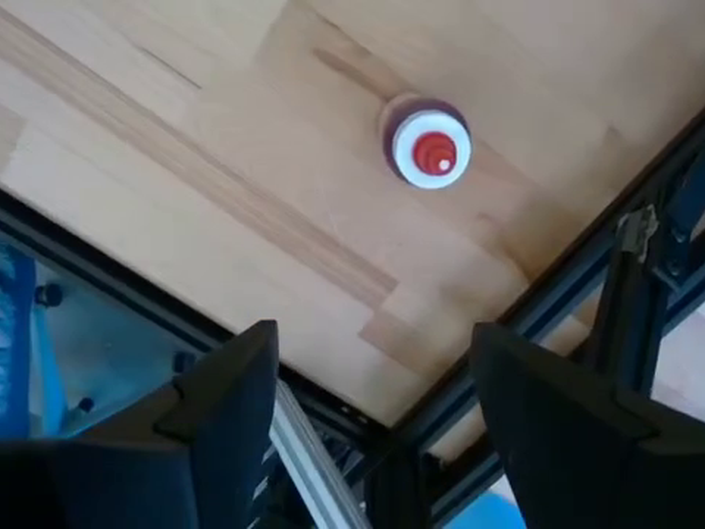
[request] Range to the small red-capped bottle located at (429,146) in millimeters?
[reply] 169 millimetres.
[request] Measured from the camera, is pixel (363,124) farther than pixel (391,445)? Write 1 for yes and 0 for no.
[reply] 0
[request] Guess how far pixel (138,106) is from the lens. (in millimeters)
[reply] 260 millimetres.
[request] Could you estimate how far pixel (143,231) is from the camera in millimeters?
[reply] 289 millimetres.
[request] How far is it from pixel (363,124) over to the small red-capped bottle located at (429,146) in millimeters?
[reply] 102 millimetres.
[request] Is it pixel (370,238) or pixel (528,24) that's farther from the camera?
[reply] Pixel (370,238).
